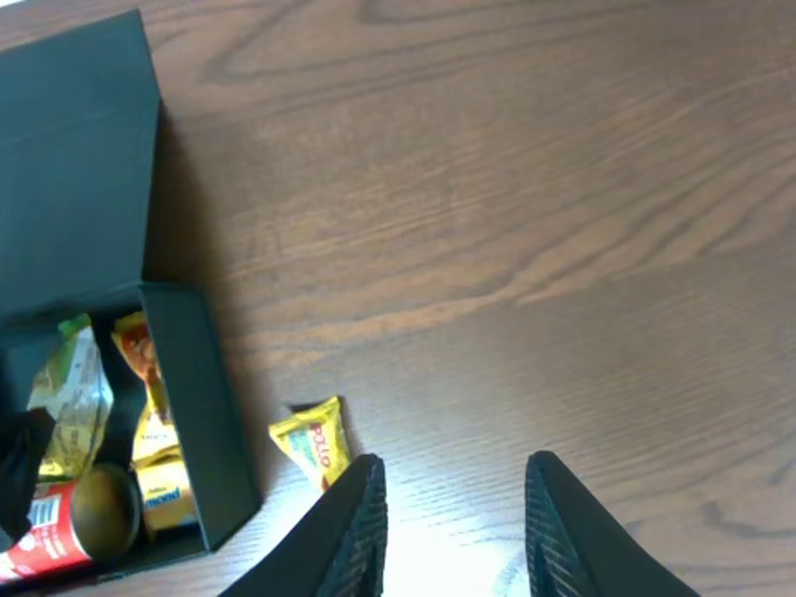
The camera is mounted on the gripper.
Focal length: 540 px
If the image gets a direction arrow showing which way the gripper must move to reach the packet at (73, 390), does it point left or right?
Left.
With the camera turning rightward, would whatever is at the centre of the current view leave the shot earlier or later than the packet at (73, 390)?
Later.
